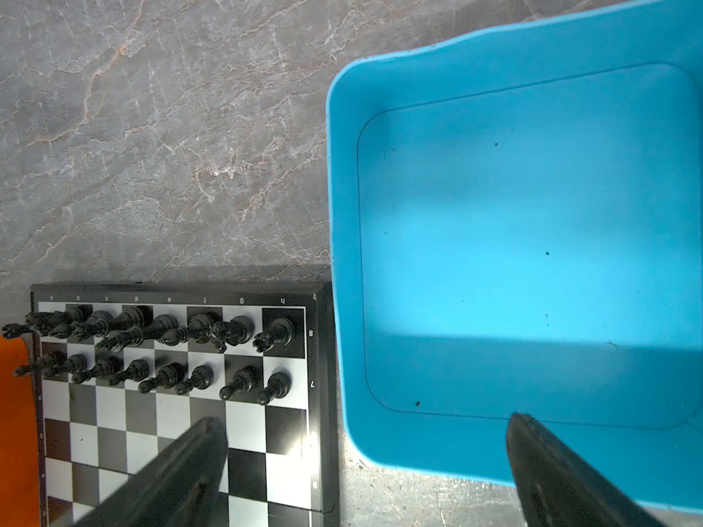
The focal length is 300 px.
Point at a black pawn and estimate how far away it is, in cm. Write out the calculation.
Position in the image: (276, 390)
Endpoints: (265, 405), (286, 374)
Size in the image = sqrt((286 - 265)^2 + (405 - 374)^2) = 37 px
Actual size ≈ 2.2 cm
Distance = focal length * actual size / size in the image = 300 * 2.2 / 37 = 17.8 cm
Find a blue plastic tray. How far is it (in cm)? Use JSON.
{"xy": [563, 163], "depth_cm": 16.8}
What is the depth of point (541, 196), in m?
0.171
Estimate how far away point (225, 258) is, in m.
0.229
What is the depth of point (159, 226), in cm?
24.4
